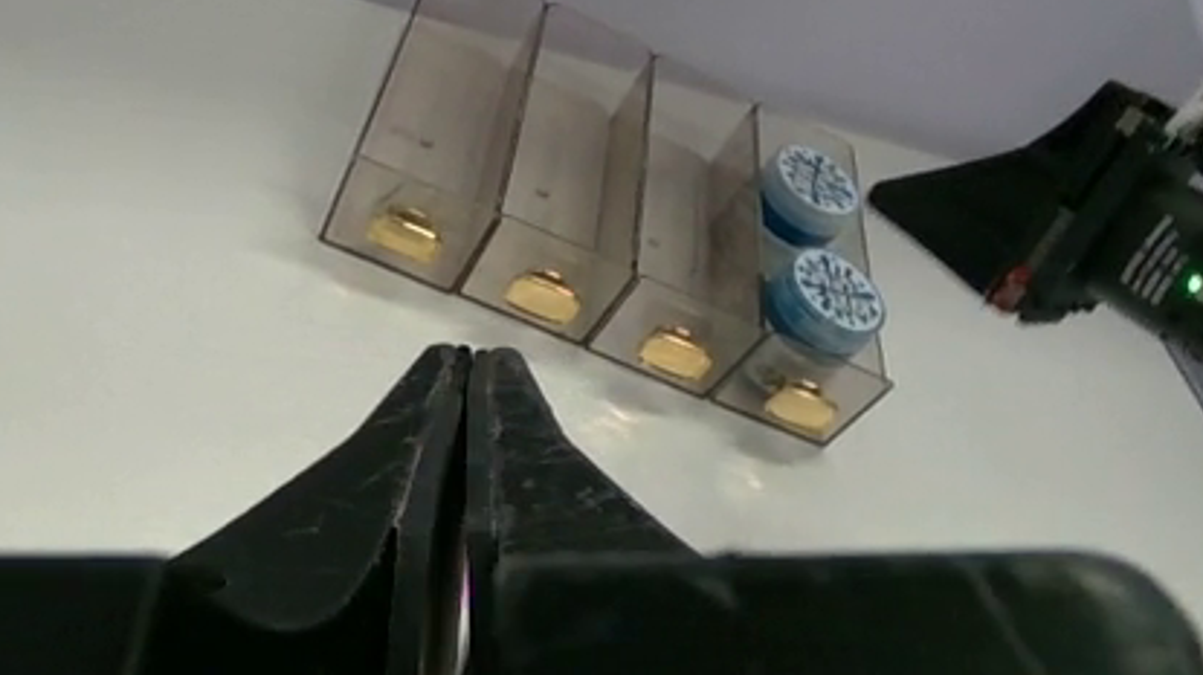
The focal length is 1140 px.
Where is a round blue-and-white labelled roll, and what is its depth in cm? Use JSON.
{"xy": [824, 299], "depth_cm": 62.9}
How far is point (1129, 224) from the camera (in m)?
0.418
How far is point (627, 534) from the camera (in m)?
0.083
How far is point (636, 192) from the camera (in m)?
0.679
